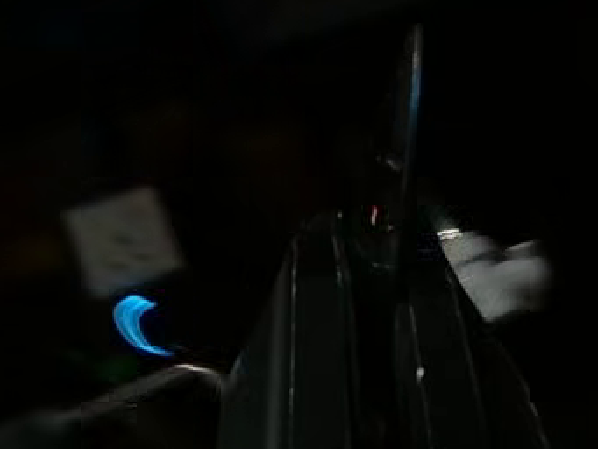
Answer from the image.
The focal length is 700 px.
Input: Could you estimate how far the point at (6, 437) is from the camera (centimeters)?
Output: About 41.1 cm from the camera.
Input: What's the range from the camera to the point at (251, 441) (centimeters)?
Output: That's 7.0 cm.
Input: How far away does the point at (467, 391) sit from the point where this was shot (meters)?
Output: Around 0.072 m.
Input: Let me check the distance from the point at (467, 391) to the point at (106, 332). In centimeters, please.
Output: Around 59.7 cm, point to point.
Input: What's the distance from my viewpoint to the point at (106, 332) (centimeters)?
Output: I'd estimate 63.2 cm.
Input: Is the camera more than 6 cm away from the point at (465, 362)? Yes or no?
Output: Yes.
